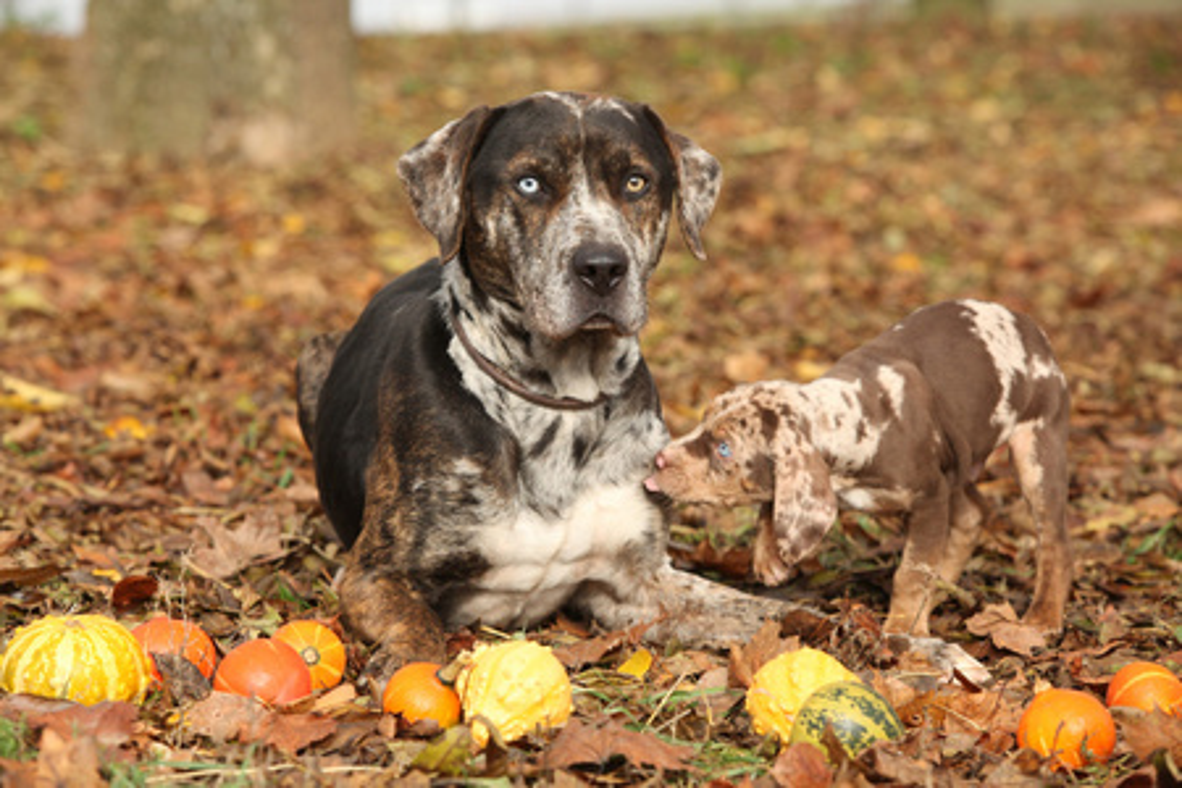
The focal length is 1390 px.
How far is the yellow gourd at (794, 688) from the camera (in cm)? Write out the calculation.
Endpoints: (753, 728), (833, 656)
True span ~ 28.7 cm
Apparent span = sqrt((833 - 753)**2 + (728 - 656)**2) = 108 px
Distance = focal length * true span / apparent span = 1390 * 28.7 / 108 = 369.4 cm
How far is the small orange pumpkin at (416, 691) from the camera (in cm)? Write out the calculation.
Endpoints: (382, 701), (460, 701)
True span ~ 20.8 cm
Apparent span = 460 - 382 = 78 px
Distance = focal length * true span / apparent span = 1390 * 20.8 / 78 = 370.7 cm
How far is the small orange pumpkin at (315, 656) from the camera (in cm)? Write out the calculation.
Endpoints: (292, 621), (339, 683)
True span ~ 23.0 cm
Apparent span = sqrt((339 - 292)**2 + (683 - 621)**2) = 78 px
Distance = focal length * true span / apparent span = 1390 * 23.0 / 78 = 409.9 cm
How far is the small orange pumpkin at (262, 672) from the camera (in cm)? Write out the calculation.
Endpoints: (218, 665), (312, 691)
True span ~ 26.6 cm
Apparent span = sqrt((312 - 218)**2 + (691 - 665)**2) = 98 px
Distance = focal length * true span / apparent span = 1390 * 26.6 / 98 = 377.3 cm
